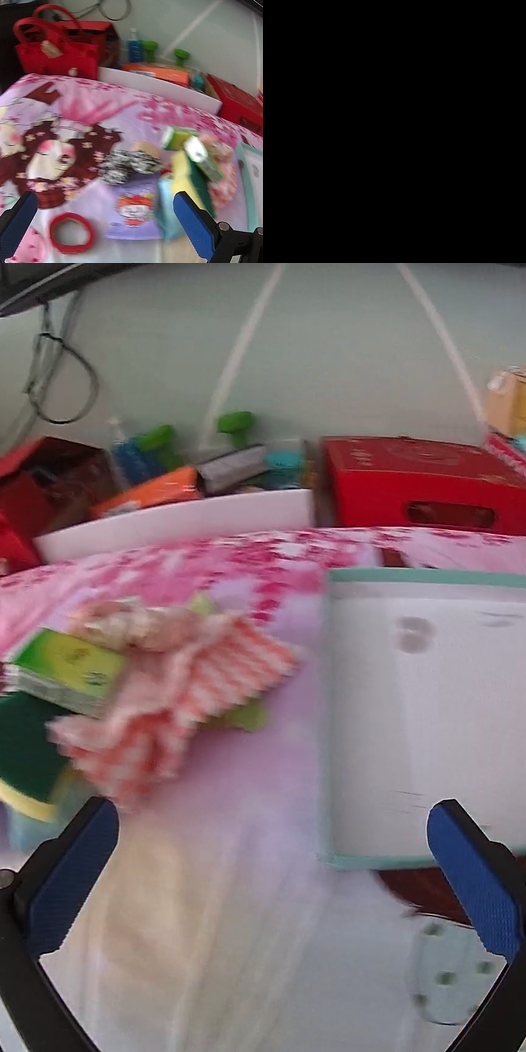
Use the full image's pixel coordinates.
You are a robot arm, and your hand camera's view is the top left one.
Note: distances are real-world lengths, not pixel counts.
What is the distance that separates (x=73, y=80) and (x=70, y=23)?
20.4 centimetres

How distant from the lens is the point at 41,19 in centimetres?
24.6

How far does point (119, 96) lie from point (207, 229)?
1.248 ft

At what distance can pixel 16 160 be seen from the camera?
0.209 meters

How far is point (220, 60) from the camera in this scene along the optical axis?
650 millimetres

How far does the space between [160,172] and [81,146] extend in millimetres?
138

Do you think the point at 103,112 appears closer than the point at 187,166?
No

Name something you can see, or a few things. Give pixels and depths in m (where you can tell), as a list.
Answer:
- light blue cloth (167, 215): 0.176 m
- leopard scrunchie (130, 167): 0.199 m
- pink striped cloth (225, 183): 0.203 m
- red ring (72, 233)
- white board (157, 87): 0.477 m
- purple snack packet (133, 207): 0.172 m

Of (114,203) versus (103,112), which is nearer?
(114,203)

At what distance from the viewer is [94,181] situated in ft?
0.725

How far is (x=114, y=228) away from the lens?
15.8 cm

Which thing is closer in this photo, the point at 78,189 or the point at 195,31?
the point at 78,189

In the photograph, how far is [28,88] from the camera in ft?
1.132

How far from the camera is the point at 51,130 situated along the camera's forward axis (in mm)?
274

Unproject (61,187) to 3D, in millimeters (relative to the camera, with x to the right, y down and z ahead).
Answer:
(-98, 79, 200)

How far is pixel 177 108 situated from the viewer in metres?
0.432

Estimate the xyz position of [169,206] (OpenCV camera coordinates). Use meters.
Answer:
(0.052, 0.092, 0.183)

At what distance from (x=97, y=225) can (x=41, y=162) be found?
0.442ft
